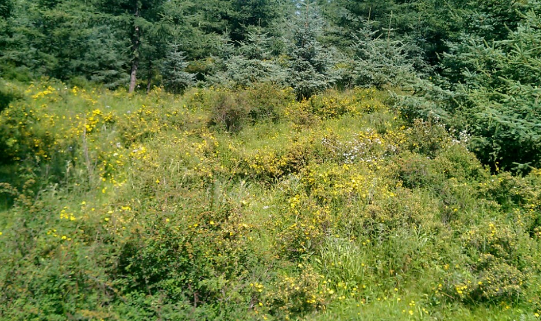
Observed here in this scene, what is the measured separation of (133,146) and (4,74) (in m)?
9.17

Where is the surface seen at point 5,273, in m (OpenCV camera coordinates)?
(-2.55, 1.09, 3.27)

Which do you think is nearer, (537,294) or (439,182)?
(537,294)

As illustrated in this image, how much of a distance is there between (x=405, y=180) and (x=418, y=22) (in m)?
11.8

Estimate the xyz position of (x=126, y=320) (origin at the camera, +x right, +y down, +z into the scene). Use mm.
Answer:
(-1288, 1430, 3011)

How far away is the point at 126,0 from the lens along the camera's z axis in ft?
41.0

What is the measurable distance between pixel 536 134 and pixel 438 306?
414 centimetres

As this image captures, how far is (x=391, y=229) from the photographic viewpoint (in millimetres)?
4945

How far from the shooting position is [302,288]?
3685 millimetres

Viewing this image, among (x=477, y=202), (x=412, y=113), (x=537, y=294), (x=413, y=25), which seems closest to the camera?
(x=537, y=294)

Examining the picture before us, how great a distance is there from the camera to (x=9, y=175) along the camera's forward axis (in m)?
6.11

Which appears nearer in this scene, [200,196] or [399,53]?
[200,196]

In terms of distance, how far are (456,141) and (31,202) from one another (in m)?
7.54

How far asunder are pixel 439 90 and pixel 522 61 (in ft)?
5.94

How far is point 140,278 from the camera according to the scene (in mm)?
3504

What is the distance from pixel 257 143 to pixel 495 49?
6.21 m

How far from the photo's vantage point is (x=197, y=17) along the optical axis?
15.0 metres

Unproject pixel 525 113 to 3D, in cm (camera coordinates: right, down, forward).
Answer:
(492, -90, 643)

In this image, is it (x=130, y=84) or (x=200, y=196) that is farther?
(x=130, y=84)

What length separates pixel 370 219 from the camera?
4.99 meters

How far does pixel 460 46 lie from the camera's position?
27.9ft

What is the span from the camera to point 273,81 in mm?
12069

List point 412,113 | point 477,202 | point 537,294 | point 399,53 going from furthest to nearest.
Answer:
point 399,53
point 412,113
point 477,202
point 537,294
